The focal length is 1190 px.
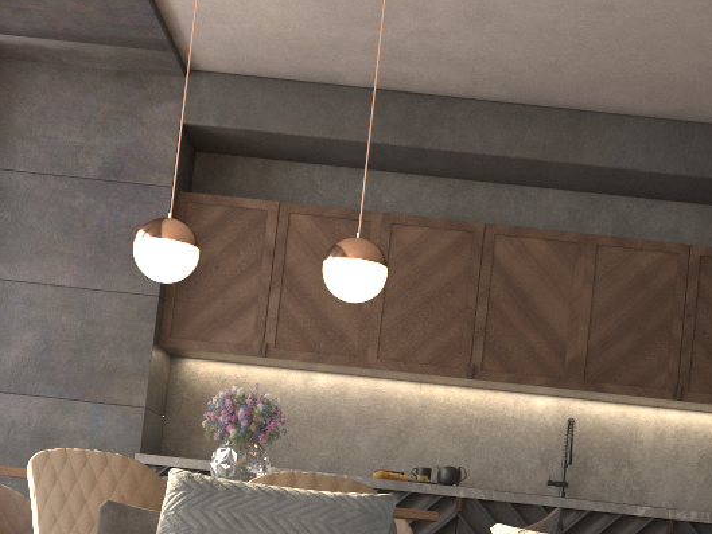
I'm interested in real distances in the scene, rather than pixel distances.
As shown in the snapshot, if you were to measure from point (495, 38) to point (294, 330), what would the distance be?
186 centimetres

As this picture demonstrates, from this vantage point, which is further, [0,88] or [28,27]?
[0,88]

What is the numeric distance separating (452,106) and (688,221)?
155 cm

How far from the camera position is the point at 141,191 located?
21.6 ft

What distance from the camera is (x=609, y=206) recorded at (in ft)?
22.8

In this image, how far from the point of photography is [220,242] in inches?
261

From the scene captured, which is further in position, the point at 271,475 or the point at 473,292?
the point at 473,292

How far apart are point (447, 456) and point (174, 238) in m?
2.83

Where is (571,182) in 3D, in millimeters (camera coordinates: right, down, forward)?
(1220, -473, 6829)

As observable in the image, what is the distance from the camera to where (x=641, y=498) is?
657 centimetres

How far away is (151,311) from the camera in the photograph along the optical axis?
6.42 meters

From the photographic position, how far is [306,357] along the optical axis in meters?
6.48

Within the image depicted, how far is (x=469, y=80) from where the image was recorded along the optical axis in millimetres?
6366

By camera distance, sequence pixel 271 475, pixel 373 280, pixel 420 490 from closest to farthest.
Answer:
pixel 271 475 < pixel 373 280 < pixel 420 490

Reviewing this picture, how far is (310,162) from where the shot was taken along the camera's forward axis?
7.05 metres

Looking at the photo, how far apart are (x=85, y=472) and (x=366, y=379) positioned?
3.42 meters

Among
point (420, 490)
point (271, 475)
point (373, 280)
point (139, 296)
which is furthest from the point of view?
point (139, 296)

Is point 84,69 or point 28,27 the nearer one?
point 28,27

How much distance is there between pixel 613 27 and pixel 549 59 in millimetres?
491

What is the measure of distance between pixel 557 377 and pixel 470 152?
1.30 m

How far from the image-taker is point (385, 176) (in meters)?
7.04

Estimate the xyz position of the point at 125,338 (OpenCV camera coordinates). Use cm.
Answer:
(-122, 38, 640)

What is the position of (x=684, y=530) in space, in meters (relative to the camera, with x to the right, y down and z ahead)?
(1.70, 1.36, 5.98)
